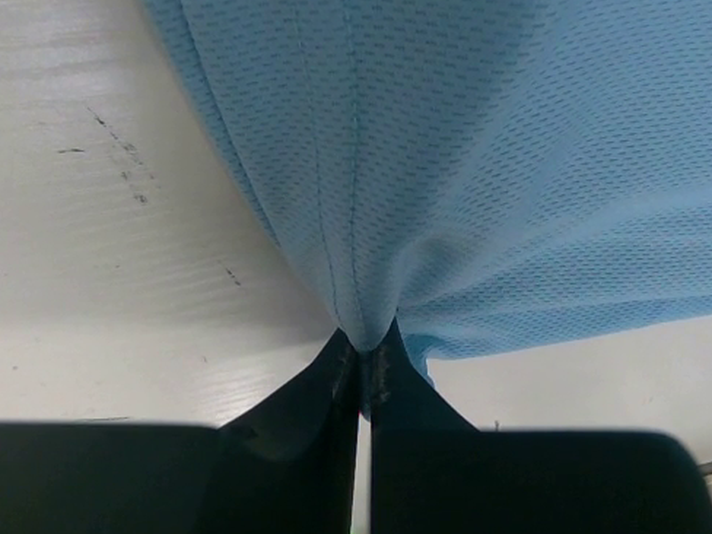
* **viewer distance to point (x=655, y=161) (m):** 0.114
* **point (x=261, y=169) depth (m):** 0.102
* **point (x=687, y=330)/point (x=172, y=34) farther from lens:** point (x=687, y=330)
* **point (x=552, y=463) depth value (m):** 0.032
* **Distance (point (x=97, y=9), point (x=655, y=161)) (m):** 0.104
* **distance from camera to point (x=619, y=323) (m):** 0.167
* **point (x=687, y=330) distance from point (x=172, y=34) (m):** 0.200
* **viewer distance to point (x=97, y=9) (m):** 0.080
